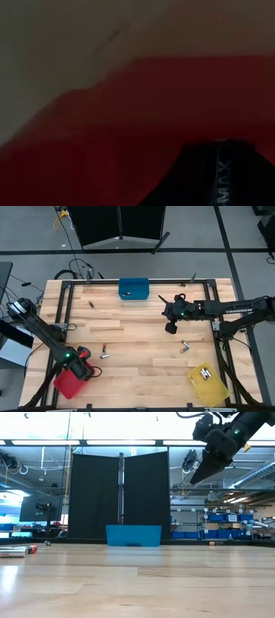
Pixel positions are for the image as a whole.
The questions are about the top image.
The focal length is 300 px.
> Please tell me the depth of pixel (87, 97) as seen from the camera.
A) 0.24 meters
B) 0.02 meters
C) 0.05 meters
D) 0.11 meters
D
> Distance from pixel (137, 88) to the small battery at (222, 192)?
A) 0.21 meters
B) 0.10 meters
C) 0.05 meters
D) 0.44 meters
C
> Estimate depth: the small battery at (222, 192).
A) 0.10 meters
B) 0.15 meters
A
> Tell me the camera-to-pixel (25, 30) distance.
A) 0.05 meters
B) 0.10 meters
B
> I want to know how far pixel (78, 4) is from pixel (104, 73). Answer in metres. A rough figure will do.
0.02 meters
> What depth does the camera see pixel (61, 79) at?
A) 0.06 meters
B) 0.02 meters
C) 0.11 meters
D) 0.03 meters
C
